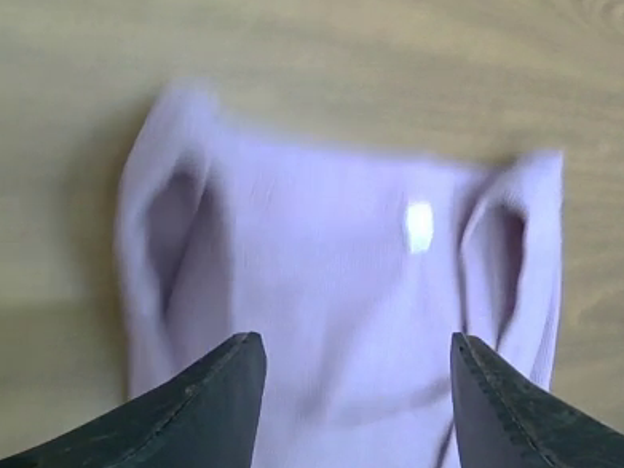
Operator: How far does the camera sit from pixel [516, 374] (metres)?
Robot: Close to 0.116 meters.
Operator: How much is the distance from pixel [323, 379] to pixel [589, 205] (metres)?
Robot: My estimate is 0.189 meters.
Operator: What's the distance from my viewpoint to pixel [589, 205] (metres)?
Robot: Pixel [589, 205] sits about 0.331 meters away.
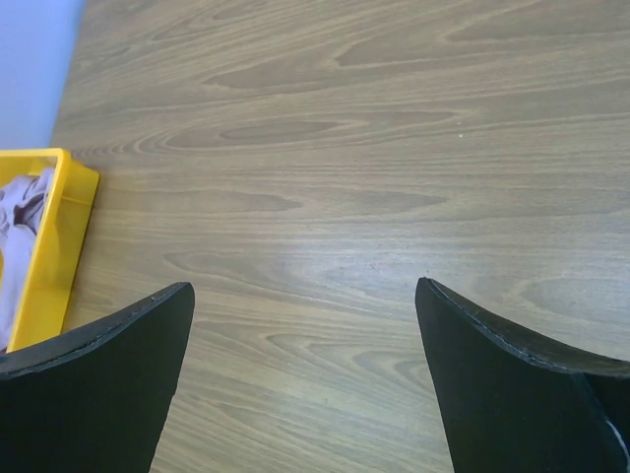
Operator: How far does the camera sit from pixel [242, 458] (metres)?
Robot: Close to 0.354 meters.
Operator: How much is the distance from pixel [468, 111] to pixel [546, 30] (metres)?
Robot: My estimate is 0.080 meters.
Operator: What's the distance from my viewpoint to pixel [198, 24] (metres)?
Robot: Pixel [198, 24] sits about 0.512 meters away.
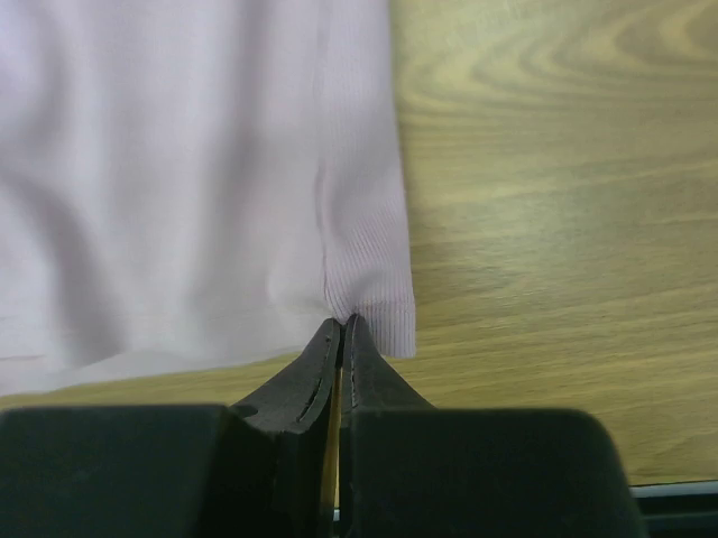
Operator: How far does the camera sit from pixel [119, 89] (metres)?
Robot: Close to 0.152 meters.
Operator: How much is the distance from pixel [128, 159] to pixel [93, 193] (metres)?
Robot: My estimate is 0.020 meters.
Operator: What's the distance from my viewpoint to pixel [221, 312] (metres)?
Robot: Pixel [221, 312] sits about 0.179 meters away.
